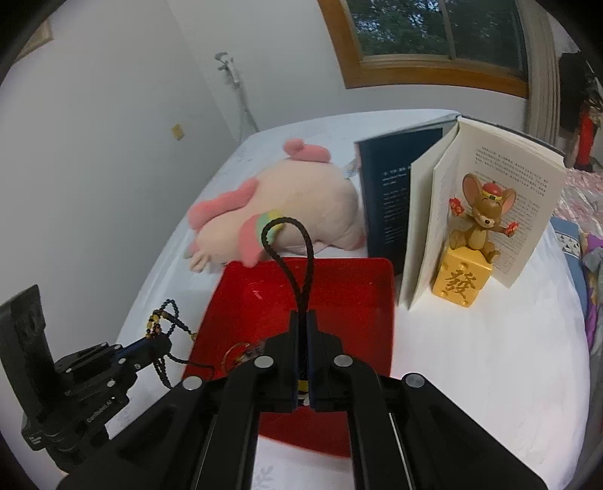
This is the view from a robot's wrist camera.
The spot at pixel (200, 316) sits 15.6 inches from the camera.
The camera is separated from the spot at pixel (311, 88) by 50.6 inches.
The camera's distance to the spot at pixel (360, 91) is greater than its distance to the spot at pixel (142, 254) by 7.8 inches.
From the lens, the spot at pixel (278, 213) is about 12.2 inches away.
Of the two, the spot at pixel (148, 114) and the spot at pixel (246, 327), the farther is the spot at pixel (148, 114).
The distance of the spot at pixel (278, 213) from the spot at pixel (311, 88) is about 58.1 inches.
